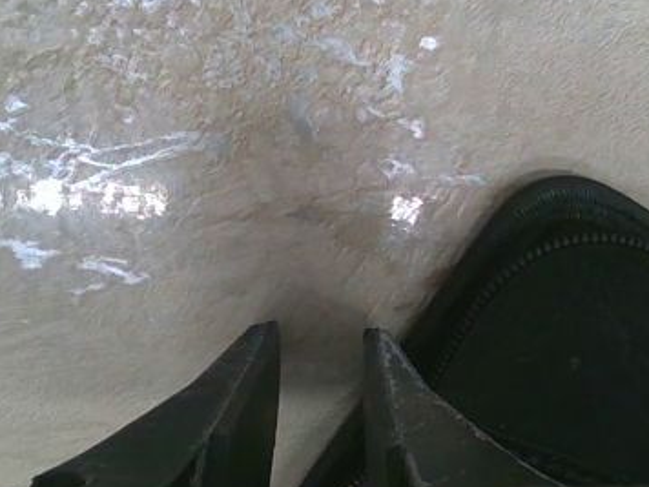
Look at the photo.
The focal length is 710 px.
- Please report how much more distance separates the camera from pixel <339, 37> than from pixel <460, 425>.
- 35 millimetres
- Is pixel <414, 128> out past 90 millimetres from the camera? (yes/no)
- yes
- Please verify whether the lens is less than 350 millimetres from pixel <64, 261>. (yes/no)
- yes
